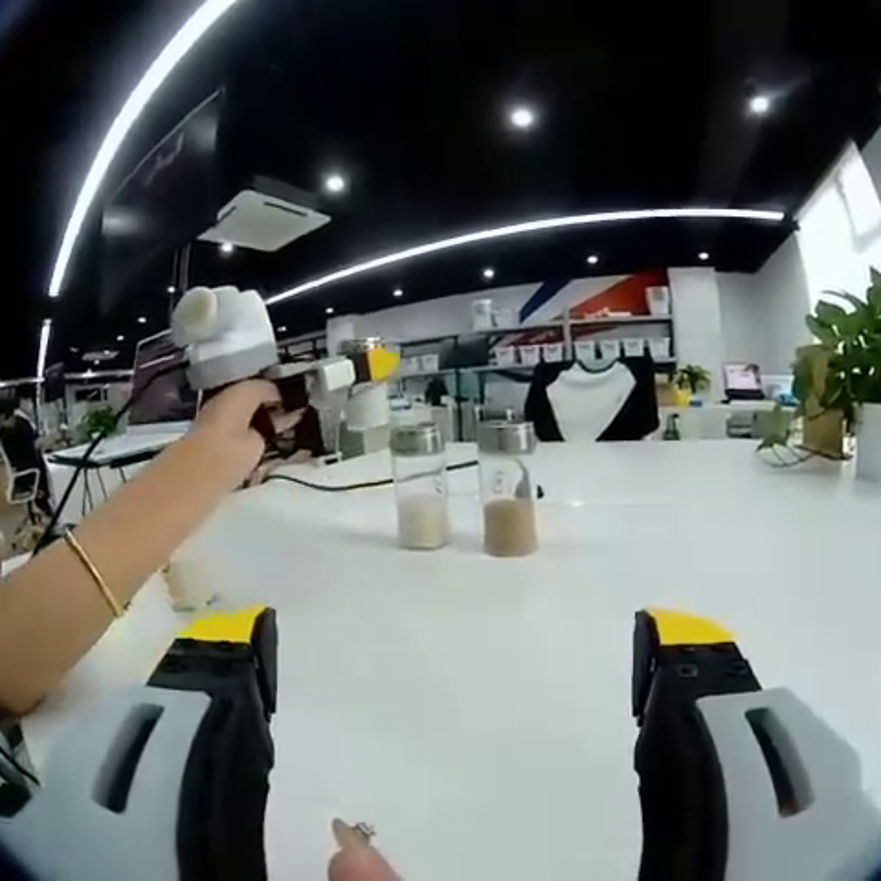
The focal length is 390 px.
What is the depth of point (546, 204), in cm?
348.5
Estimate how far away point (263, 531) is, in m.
0.45
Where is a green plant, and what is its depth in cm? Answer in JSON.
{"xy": [692, 377], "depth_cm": 266.4}
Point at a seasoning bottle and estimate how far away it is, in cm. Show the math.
Position in the image: (505, 441)
Opposite edges: (481, 489), (536, 487)
Size in pixels = sqrt((536 - 481)^2 + (489 - 487)^2) = 55 px
Real size ≈ 5.1 cm
Distance from the camera = focal length * real size / size in pixels = 390 * 5.1 / 55 = 36.2 cm
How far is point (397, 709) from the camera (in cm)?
16.3
